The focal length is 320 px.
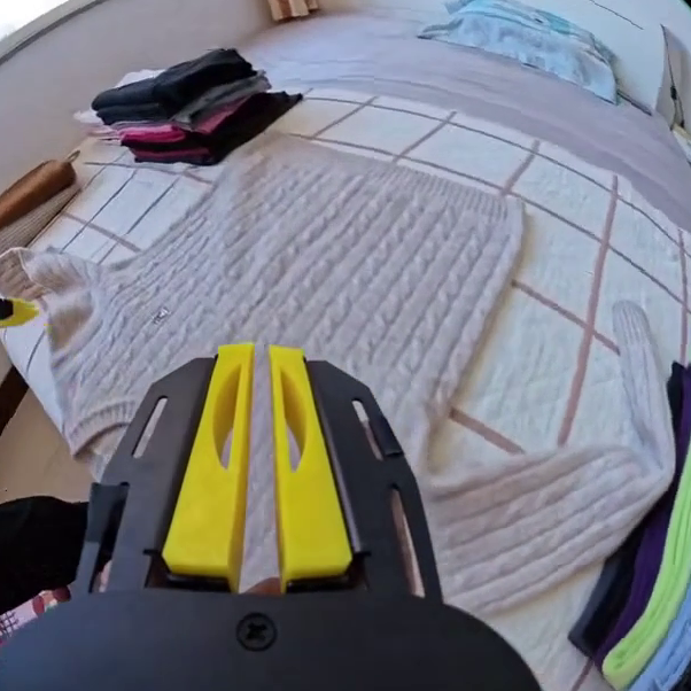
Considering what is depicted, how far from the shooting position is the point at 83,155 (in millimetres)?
745

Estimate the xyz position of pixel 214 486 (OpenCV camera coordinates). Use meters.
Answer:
(-0.030, 0.033, 0.065)

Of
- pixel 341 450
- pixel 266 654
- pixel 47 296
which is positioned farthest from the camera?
pixel 47 296

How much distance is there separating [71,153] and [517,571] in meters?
1.60

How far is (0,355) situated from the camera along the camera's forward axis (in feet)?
2.79

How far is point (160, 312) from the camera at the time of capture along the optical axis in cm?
34.6

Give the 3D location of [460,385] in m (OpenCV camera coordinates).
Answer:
(0.106, 0.033, 0.288)

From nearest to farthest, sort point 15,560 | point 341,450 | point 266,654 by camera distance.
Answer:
point 266,654, point 341,450, point 15,560

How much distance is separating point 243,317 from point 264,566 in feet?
0.81

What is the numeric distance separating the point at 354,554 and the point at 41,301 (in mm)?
636

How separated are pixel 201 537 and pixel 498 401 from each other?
286 mm

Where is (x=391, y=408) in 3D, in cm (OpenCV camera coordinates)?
(4.1, 5.2, 27.1)

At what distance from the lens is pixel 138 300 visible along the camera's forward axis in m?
0.36

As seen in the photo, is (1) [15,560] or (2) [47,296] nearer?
(1) [15,560]

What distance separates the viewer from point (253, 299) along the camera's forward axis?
1.122 ft

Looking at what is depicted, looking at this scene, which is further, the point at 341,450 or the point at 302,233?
the point at 302,233

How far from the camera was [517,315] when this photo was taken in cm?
32.5

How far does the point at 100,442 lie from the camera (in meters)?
0.27

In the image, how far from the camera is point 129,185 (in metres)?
0.56

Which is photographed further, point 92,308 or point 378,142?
point 378,142

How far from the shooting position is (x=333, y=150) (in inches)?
19.14

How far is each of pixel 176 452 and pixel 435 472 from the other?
0.23 m

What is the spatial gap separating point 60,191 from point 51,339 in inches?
22.69
